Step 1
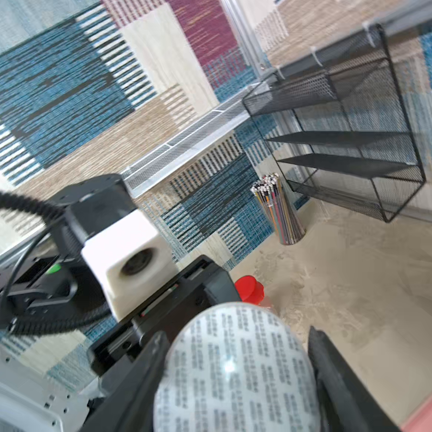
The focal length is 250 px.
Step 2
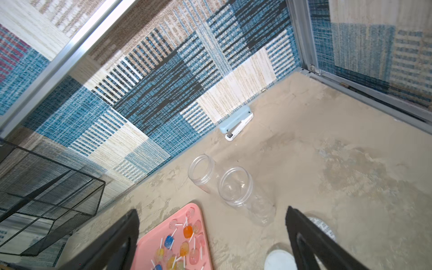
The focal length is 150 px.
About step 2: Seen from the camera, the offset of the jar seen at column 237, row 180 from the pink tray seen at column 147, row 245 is 21.1 cm right, 20.6 cm up and 16.3 cm back.
